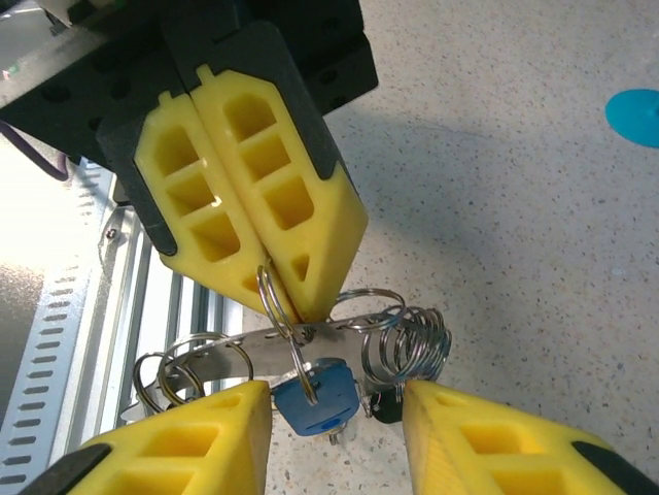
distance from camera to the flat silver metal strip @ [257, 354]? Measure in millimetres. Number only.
114
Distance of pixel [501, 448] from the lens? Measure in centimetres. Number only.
7.1
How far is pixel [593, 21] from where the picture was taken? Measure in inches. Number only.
17.4
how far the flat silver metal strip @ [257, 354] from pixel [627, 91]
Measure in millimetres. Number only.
445
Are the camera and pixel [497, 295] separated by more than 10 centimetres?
yes
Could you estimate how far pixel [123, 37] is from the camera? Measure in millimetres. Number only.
100
